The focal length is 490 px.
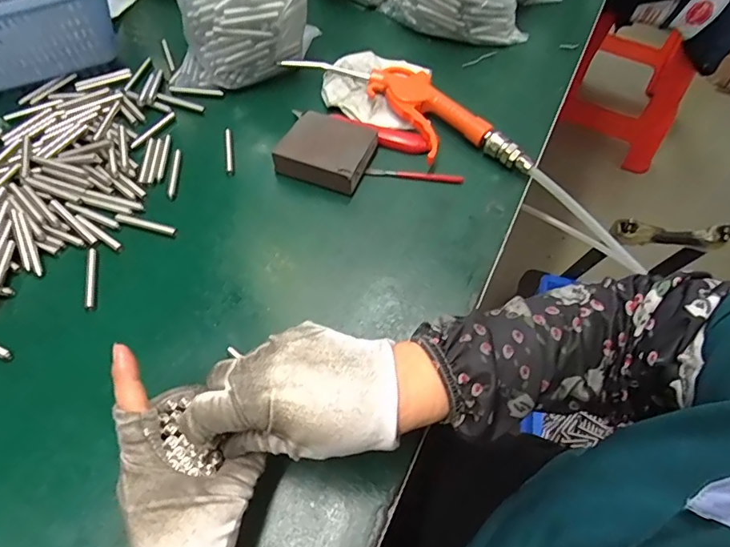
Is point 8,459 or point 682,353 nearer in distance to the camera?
point 682,353

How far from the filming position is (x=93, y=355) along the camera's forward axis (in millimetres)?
380

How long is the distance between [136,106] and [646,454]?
54.3cm

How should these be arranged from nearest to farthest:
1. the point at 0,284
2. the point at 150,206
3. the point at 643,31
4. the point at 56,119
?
the point at 0,284 < the point at 150,206 < the point at 56,119 < the point at 643,31

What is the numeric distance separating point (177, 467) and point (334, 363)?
11.2cm

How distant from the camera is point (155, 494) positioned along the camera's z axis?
261 mm

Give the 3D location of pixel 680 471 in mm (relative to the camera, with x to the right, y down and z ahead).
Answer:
(140, 88, 216)

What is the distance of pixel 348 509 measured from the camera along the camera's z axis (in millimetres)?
321

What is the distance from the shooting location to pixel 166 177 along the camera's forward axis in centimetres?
47.5

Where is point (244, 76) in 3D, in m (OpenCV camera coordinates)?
(-0.129, -0.211, 0.535)

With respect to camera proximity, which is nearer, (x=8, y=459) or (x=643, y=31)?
(x=8, y=459)

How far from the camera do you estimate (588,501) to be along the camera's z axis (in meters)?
0.24

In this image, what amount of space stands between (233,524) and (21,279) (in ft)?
0.95

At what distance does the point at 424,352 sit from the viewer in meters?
0.29

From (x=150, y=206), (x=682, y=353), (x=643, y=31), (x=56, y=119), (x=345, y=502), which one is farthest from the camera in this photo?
(x=643, y=31)

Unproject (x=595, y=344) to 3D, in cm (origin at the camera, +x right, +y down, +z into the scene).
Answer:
(13.9, 4.3, 29.6)

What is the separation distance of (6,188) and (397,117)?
376 mm

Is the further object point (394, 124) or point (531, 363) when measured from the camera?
point (394, 124)

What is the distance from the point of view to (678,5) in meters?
1.35

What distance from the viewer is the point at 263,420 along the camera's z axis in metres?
0.25

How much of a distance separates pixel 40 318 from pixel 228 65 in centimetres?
30.5

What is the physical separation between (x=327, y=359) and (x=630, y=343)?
18.3 centimetres

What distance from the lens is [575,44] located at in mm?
606
